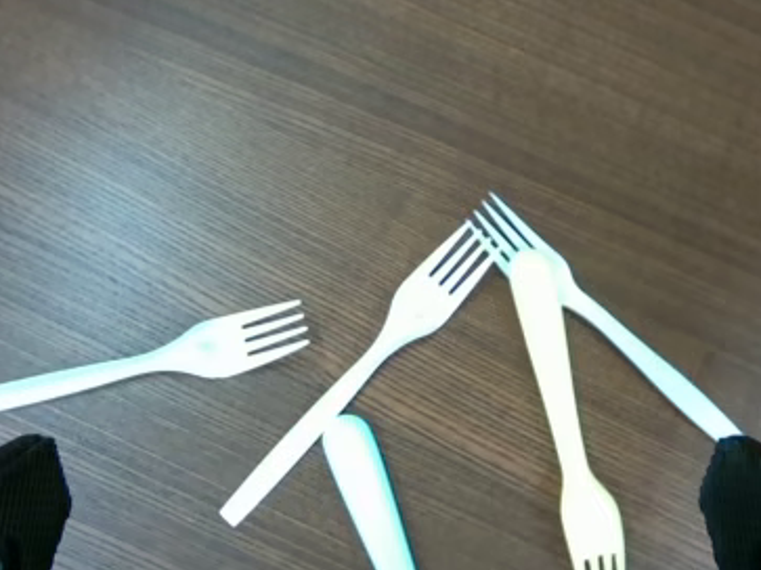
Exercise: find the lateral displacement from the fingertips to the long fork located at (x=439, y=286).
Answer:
About 2.3 cm right, I think.
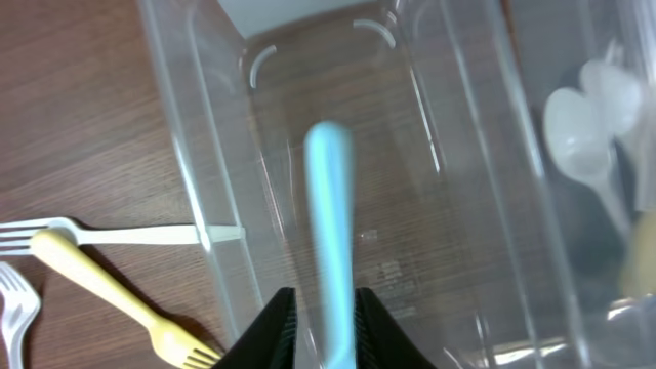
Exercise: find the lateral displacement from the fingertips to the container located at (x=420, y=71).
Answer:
About 6.3 cm right, I think.
